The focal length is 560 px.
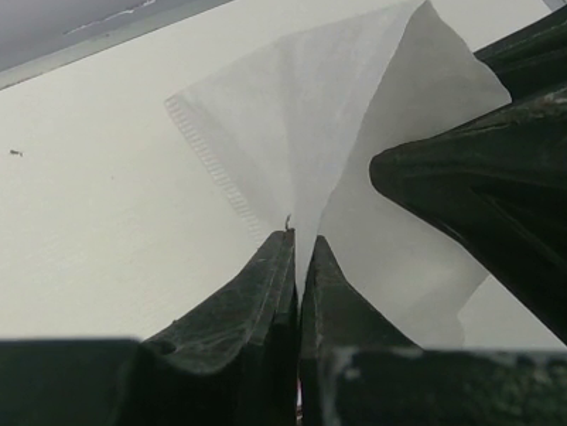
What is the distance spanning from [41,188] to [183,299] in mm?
166

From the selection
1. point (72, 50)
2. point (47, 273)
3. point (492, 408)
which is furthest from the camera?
point (72, 50)

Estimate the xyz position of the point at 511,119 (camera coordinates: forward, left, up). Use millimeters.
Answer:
(102, -43, 18)

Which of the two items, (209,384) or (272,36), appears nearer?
(209,384)

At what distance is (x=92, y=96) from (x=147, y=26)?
97 mm

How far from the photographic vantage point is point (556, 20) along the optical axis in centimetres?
11.2

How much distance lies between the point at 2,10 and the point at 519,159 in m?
0.546

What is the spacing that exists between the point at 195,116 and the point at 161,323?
7.61 inches

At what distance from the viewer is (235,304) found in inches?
3.71

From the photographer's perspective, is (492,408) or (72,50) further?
(72,50)

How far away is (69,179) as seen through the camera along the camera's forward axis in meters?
0.515

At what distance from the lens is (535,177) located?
94mm

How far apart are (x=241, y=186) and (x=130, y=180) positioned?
0.101 meters

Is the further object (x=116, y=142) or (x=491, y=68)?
(x=116, y=142)

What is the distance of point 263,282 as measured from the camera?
10.5 cm

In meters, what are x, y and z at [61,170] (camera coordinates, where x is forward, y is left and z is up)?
(0.518, 0.203, 0.039)

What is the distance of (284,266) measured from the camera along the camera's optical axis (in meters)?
0.114

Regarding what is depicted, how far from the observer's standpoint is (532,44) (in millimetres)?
115

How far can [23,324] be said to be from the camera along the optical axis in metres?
0.473

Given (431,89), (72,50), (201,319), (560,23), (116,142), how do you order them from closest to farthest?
(201,319)
(560,23)
(431,89)
(116,142)
(72,50)

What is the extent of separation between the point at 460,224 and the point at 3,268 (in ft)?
1.501

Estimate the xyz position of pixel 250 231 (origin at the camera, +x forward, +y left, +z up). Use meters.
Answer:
(0.502, 0.029, -0.016)

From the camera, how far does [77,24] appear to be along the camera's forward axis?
56.8 centimetres
